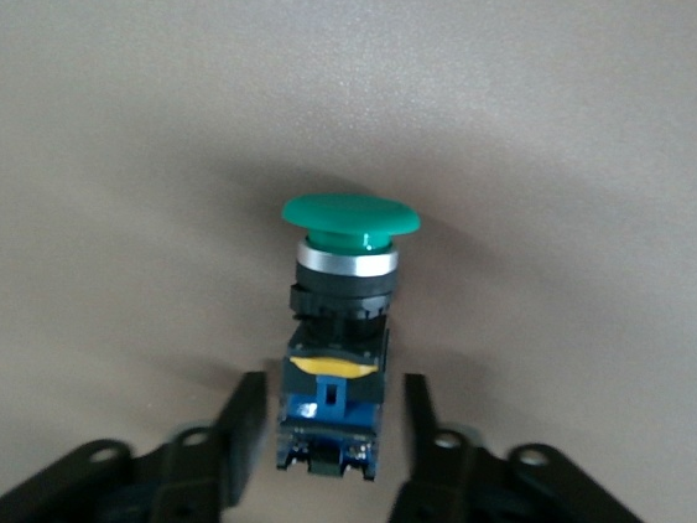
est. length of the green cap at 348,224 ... 0.034 meters
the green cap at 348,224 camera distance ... 0.122 meters
